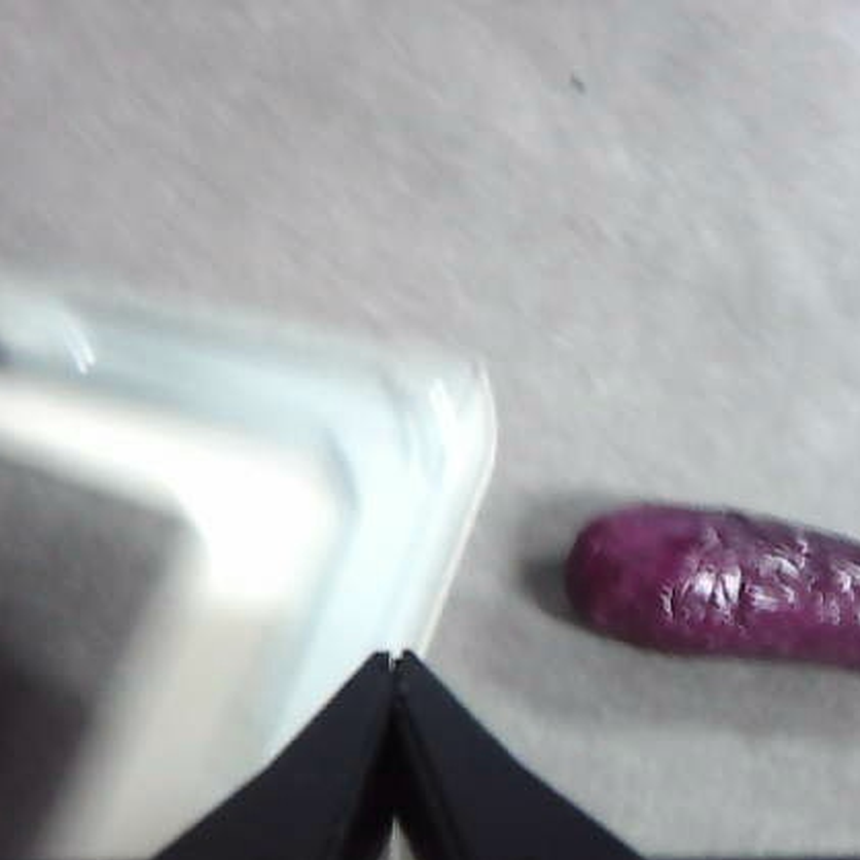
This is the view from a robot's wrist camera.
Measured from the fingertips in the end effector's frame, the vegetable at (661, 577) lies 67 mm right, 31 mm down and 108 mm forward.
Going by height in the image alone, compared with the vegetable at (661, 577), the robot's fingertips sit lower.
